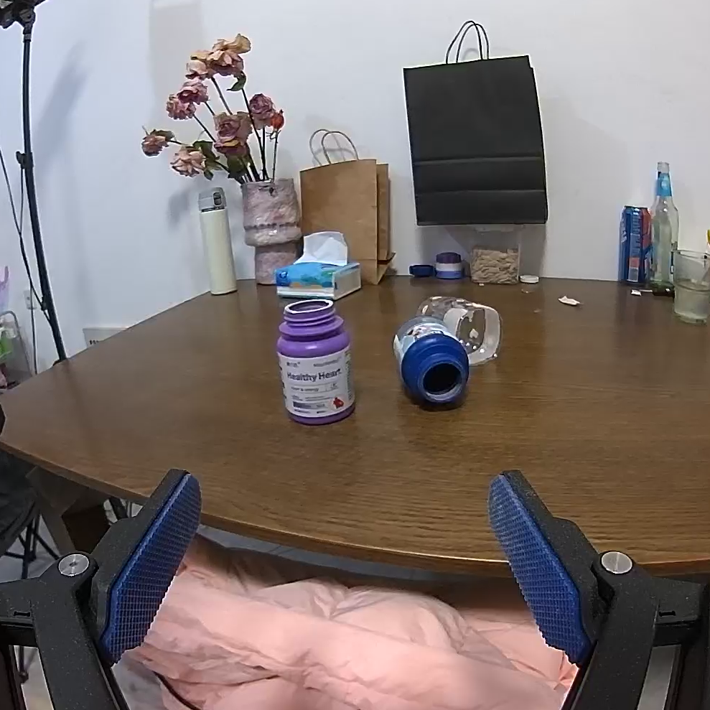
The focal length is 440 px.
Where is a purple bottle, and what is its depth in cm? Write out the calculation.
Position in the image: (316, 372)
Edge pixels: (277, 365), (350, 359)
Apparent span = √((350 − 277)² + (365 − 359)²) = 73 px
Real span ≈ 6.2 cm
Depth = focal length × real span / apparent span = 440 × 6.2 / 73 = 37.4 cm
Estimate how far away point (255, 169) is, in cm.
90.0
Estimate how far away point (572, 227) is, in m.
0.818
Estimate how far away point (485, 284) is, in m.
0.823
